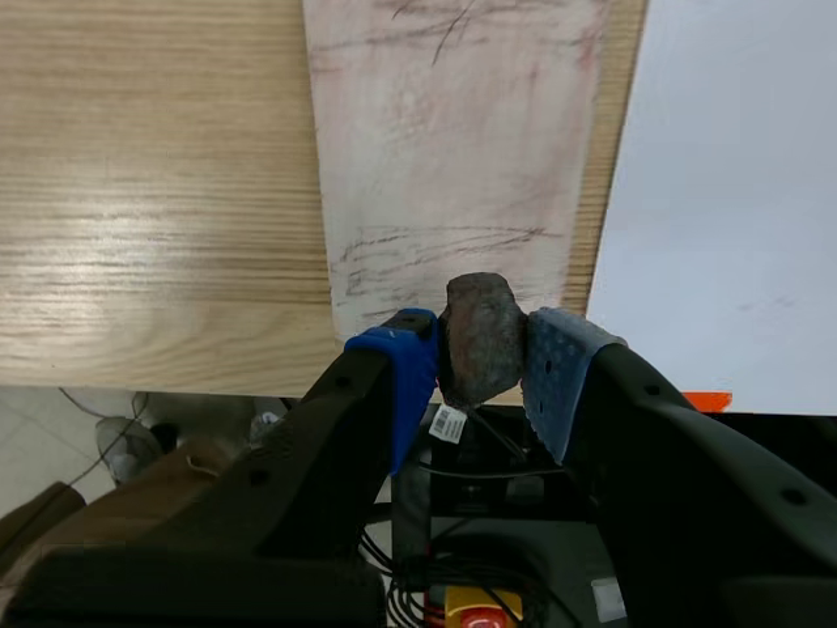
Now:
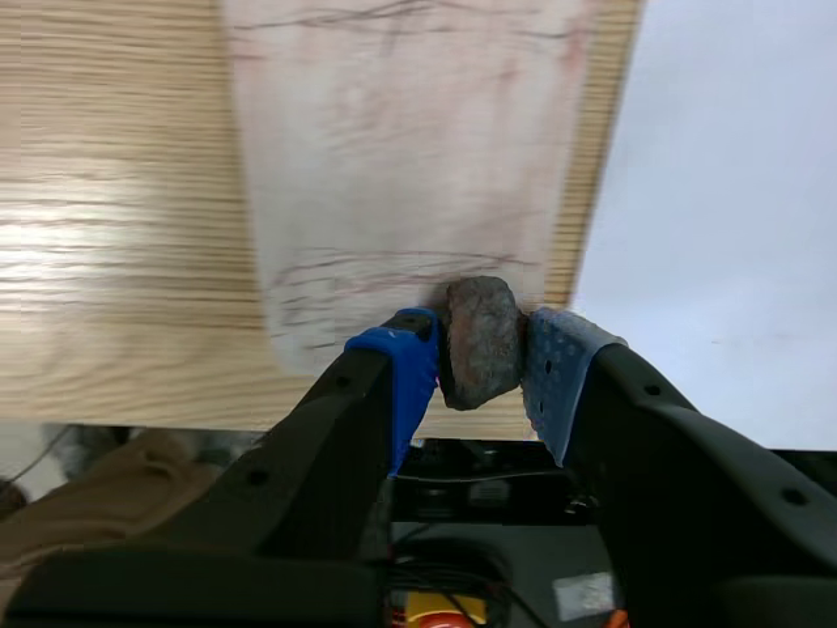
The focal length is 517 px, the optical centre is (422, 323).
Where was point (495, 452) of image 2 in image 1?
[528, 449]
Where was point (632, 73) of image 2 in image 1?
[640, 71]
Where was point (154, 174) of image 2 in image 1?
[242, 170]
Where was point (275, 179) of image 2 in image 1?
[341, 171]
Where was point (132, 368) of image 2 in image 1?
[214, 341]
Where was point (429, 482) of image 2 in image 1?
[465, 478]
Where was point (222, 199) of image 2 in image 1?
[297, 189]
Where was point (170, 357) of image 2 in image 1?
[247, 331]
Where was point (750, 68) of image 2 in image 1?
[742, 62]
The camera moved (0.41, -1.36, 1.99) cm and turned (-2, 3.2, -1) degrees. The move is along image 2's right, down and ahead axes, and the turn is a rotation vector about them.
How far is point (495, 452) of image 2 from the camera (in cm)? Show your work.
Same point in image 1: (528, 449)
Lens distortion: small
Corrected for the turn = (528, 449) rotated by (2, -3.2, 1) degrees = (496, 430)
Parallax in y = 430 - 452 = -22 px
Pixels from centre = 430 - 323 = 107 px
Depth = (focal length * move down - pixels from centre * move ahead) / parallax = (517 * (-1.36) - 107 * 1.99) / (-22) = (-703.12 - 212.93) / (-22) = -916.05 / (-22) = 41.6 cm
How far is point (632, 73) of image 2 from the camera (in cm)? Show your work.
Same point in image 1: (640, 71)
Lens distortion: small
Corrected for the turn = (640, 71) rotated by (2, -3.2, 1) degrees = (615, 58)
Parallax in x = 615 - 632 = -17 px
Pixels from centre = 615 - 422 = 193 px
Depth = (focal length * move right - pixels from centre * move ahead) / parallax = (517 * 0.41 - 193 * 1.99) / (-17) = (211.97 - 384.07) / (-17) = -172.1 / (-17) = 10.1 cm
